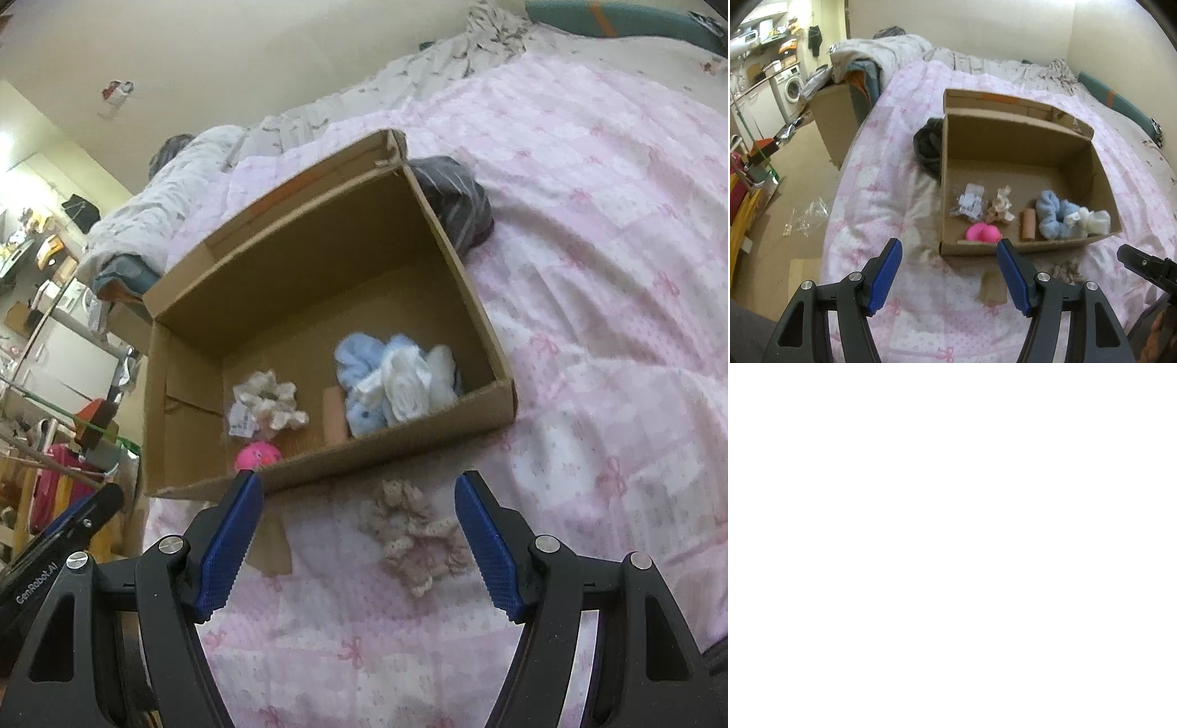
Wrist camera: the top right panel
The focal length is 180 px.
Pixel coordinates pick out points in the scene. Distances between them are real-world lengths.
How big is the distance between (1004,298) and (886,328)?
159mm

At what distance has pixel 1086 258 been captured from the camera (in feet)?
0.745

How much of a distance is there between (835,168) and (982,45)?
157.5cm

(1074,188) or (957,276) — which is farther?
(1074,188)

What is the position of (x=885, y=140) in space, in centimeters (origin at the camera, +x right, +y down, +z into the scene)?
(-14.8, -9.1, 36.5)

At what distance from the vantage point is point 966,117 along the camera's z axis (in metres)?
0.255

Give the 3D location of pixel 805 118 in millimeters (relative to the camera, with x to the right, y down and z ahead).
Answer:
(-1978, -898, 1686)

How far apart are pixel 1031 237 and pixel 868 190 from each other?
292mm

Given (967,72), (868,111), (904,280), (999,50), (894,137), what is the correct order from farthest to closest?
(999,50), (967,72), (868,111), (894,137), (904,280)

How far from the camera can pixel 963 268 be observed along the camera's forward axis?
0.224 meters

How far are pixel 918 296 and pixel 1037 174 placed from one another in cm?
30.9

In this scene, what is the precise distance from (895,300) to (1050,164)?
1.230ft

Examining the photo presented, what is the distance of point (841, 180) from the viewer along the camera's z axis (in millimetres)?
338

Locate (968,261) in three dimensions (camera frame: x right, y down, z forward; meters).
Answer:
(0.020, 0.111, 0.232)

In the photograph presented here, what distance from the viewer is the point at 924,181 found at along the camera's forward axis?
0.334 meters

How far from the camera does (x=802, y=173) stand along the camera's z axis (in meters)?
1.022

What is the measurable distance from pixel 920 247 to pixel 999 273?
4.54 inches

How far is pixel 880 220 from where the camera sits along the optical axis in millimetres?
264

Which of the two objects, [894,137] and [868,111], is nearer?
[894,137]

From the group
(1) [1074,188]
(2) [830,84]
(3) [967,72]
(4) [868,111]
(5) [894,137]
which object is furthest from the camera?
(3) [967,72]

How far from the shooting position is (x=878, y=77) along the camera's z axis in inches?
17.48

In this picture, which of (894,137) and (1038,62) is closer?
(894,137)

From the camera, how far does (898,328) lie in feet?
0.521
